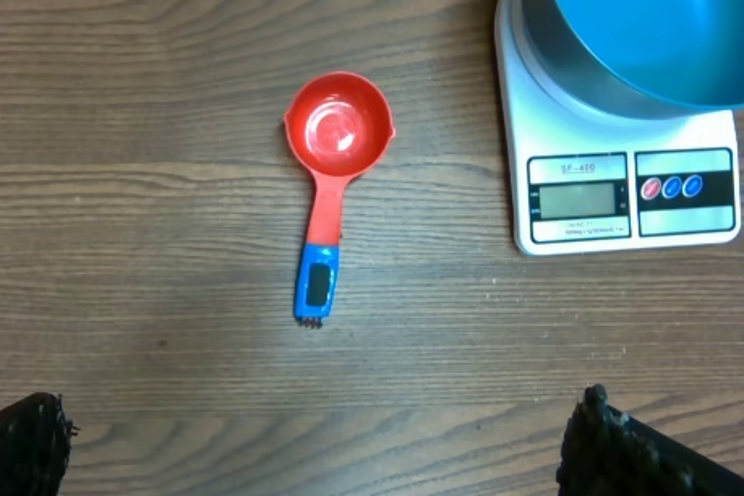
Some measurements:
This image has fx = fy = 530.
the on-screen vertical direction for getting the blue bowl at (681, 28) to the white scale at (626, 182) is down
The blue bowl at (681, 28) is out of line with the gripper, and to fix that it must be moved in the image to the left.
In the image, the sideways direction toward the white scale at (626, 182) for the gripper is right.
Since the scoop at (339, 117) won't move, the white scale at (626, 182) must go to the left in the image to meet it.
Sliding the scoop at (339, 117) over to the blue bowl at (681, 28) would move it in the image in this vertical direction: up.
